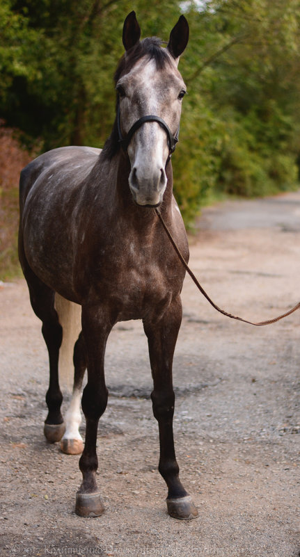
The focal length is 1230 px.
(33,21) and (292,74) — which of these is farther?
(292,74)

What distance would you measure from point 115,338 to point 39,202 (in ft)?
15.0

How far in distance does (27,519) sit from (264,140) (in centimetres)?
6385

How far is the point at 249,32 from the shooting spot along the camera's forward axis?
90.2 ft

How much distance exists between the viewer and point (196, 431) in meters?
8.33

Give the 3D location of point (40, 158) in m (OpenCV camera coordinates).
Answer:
(-0.86, -0.93, 9.62)

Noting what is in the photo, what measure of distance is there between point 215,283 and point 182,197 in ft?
31.7

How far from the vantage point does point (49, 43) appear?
909 inches

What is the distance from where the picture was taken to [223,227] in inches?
1271

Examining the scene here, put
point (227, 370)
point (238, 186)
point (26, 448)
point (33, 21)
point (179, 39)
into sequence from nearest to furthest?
point (179, 39)
point (26, 448)
point (227, 370)
point (33, 21)
point (238, 186)

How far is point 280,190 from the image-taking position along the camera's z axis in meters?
67.4

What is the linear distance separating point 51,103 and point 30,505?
2062 centimetres

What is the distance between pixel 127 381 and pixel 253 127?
58.7m

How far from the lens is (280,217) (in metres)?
38.2

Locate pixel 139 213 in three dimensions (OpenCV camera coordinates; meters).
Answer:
(-0.05, -0.31, 5.92)

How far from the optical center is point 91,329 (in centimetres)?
621

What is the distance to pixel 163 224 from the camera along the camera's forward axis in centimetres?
602

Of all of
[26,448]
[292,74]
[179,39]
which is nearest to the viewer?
[179,39]

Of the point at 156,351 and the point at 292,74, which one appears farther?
the point at 292,74

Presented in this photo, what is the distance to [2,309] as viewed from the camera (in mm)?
14828

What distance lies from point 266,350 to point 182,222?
5539 mm

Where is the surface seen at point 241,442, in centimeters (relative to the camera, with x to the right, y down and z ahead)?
(60, 107, 803)

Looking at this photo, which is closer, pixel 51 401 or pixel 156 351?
pixel 156 351
